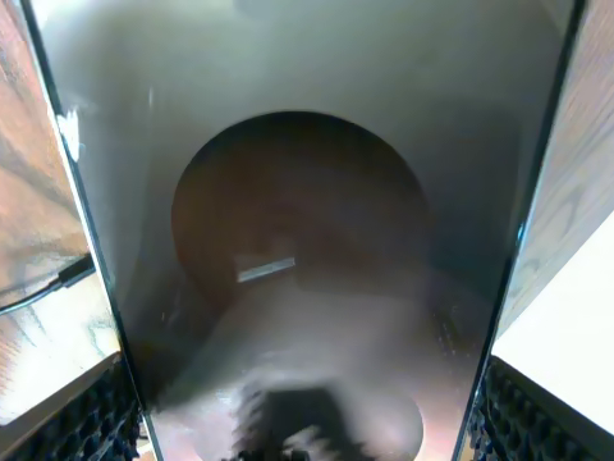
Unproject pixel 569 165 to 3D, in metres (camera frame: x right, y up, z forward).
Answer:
(0.248, 0.061, 0.383)

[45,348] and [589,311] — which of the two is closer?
[45,348]

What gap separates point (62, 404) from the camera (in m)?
0.071

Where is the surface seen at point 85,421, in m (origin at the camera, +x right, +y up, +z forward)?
(-0.038, -0.033, 0.072)

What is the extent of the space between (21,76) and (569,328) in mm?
740

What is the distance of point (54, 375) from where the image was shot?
0.366 metres

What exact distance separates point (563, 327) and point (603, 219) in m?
0.219

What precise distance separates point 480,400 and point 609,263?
57.5 centimetres

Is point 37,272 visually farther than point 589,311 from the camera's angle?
No

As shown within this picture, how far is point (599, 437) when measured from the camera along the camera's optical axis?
0.059 meters

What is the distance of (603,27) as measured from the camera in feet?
0.848

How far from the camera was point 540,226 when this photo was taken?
0.465 meters

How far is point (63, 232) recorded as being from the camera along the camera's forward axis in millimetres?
245

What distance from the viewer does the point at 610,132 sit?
360 millimetres

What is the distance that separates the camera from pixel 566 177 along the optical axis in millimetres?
398

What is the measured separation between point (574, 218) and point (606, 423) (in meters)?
0.370

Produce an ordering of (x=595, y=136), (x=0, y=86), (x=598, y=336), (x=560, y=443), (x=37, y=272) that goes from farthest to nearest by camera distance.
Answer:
1. (x=598, y=336)
2. (x=595, y=136)
3. (x=37, y=272)
4. (x=0, y=86)
5. (x=560, y=443)
